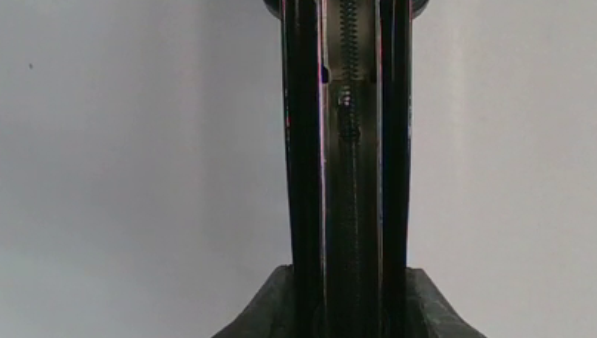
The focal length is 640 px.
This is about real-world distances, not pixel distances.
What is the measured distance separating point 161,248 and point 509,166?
0.119 meters

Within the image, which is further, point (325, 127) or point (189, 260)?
point (189, 260)

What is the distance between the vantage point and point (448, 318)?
0.342ft

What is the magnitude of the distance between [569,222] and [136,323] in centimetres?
15.4

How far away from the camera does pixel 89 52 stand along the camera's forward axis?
0.695ft

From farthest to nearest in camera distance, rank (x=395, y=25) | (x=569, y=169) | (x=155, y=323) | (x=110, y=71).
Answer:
1. (x=155, y=323)
2. (x=110, y=71)
3. (x=569, y=169)
4. (x=395, y=25)

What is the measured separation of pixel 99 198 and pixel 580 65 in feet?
0.523

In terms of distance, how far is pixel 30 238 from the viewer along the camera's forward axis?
0.796ft

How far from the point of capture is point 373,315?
0.406 ft

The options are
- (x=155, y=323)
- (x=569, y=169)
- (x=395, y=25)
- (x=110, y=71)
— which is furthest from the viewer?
(x=155, y=323)

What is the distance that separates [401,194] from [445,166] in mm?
63

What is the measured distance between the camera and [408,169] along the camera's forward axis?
120mm

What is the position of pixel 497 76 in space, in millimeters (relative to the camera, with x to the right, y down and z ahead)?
(53, -25, 168)

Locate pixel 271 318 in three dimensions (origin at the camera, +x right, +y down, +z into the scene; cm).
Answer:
(-0.4, 2.5, 10.7)

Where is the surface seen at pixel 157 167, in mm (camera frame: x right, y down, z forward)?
(-45, 0, 214)

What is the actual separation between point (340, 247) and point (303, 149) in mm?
20

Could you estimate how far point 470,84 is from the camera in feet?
0.561

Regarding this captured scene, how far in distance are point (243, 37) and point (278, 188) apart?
0.151ft

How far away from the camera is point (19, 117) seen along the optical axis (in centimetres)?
22.9

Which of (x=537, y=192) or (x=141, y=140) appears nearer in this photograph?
(x=537, y=192)

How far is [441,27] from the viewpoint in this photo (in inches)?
6.70

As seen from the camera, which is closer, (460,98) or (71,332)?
(460,98)

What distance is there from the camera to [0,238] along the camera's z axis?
9.75 inches
